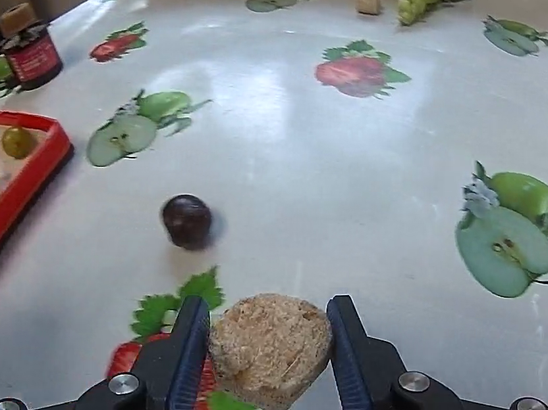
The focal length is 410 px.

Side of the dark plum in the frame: left.
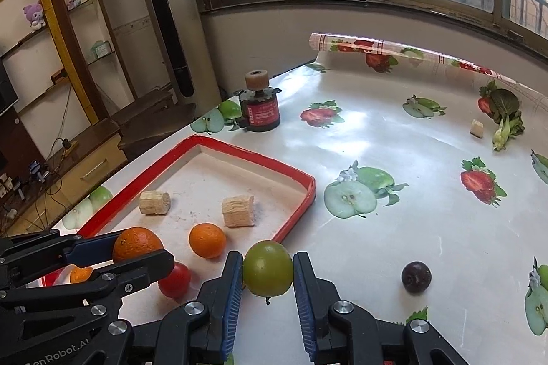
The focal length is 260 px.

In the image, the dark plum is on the right.
